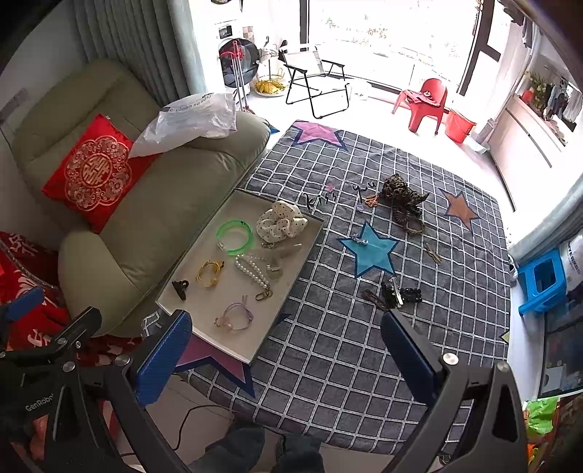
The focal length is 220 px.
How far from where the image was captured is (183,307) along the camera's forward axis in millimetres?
386

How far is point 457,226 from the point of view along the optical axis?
456 millimetres

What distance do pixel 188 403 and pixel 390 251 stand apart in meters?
0.96

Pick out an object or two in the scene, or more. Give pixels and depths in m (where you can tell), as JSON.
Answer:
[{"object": "leopard scrunchie", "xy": [403, 192], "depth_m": 0.457}, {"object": "green bangle", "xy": [235, 237]}, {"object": "blue stool", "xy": [543, 280]}, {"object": "dotted scrunchie", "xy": [280, 222], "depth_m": 0.422}, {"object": "pearl strand", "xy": [251, 271]}, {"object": "shallow beige tray", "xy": [291, 276], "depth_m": 0.406}]

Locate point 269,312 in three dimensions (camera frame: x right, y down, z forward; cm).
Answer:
(-2.7, 11.1, 37.8)

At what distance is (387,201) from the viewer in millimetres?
492

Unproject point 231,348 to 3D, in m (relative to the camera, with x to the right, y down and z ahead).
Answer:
(-0.093, 0.171, 0.350)

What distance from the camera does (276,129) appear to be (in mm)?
1568

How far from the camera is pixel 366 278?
0.41 metres

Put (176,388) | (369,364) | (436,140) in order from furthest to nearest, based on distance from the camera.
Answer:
1. (436,140)
2. (176,388)
3. (369,364)

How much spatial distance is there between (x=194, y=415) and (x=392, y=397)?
837mm

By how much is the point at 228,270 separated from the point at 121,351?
2.182 ft

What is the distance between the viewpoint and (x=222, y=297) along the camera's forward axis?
15.44 inches

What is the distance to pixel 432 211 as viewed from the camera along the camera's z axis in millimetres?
478

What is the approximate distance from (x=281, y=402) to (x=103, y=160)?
96.8 cm

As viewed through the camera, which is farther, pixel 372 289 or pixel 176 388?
pixel 176 388

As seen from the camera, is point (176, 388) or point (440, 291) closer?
point (440, 291)

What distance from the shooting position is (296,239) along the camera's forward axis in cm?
43.5
